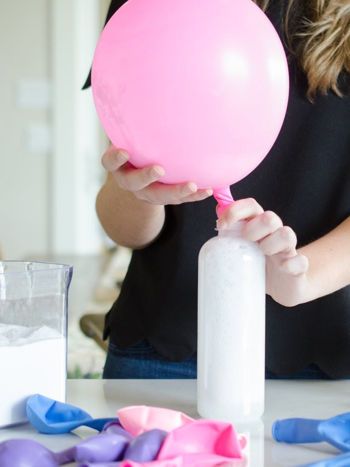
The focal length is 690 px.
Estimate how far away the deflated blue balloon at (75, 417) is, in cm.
67.8
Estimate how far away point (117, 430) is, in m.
0.65
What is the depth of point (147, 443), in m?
0.58
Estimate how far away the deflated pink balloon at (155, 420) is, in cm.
65.1
